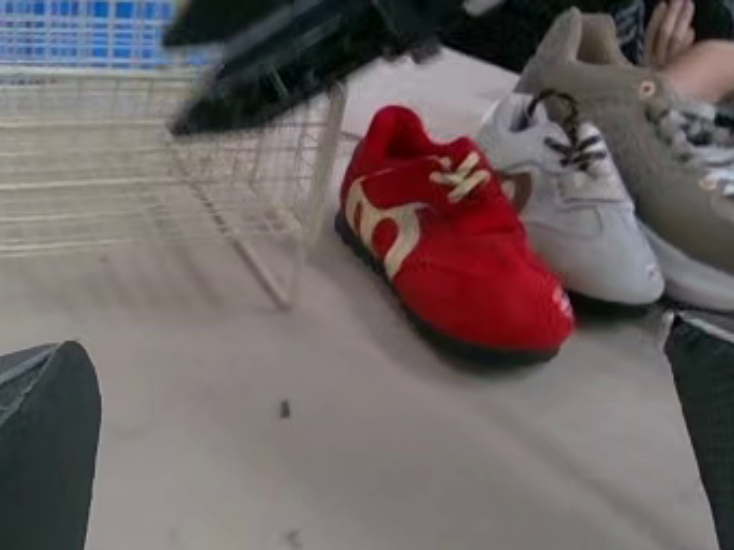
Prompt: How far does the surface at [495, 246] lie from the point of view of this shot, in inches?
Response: around 14.5 in

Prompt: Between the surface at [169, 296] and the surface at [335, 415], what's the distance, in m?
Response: around 0.094 m

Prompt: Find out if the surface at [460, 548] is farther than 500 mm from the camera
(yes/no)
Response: no

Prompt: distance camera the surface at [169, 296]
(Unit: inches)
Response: around 13.9 in

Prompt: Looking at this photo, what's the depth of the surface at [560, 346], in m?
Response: around 0.365 m

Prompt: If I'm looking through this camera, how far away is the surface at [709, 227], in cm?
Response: around 43.0 cm

